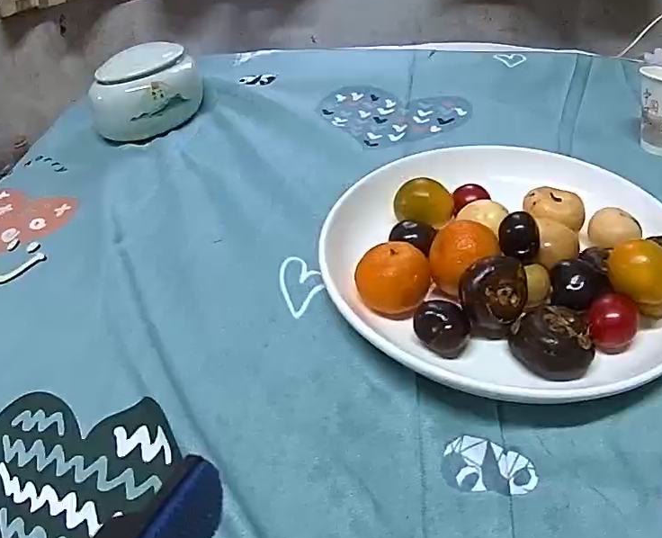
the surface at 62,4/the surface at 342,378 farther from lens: the surface at 62,4
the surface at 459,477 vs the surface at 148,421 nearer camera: the surface at 459,477
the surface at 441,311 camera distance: 29 cm
